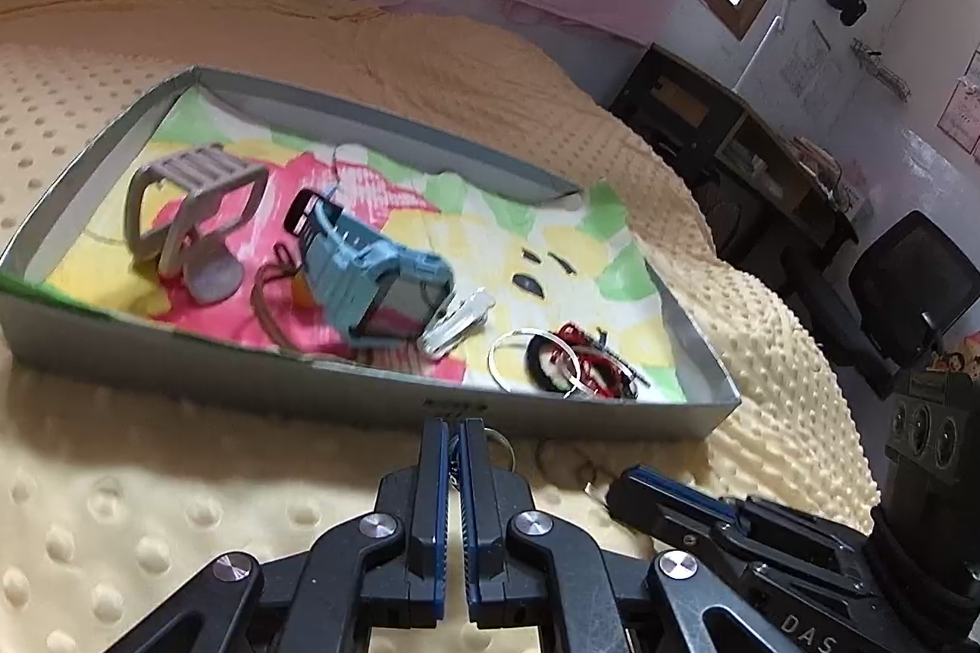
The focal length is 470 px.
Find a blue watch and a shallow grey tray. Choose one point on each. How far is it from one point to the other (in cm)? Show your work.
Blue watch: pixel (380, 291), depth ~ 16.4 cm
Shallow grey tray: pixel (55, 335), depth ~ 10.3 cm
Difference in the image plane ~ 9.5 cm
Depth difference = 16.4 - 10.3 = 6.1 cm
Straight-line distance = sqrt(difference in the image plane**2 + depth difference**2) = sqrt(9.5**2 + 6.1**2) = 11.3 cm
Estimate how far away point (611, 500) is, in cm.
16.5
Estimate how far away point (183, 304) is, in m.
0.161
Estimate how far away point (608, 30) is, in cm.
96.4
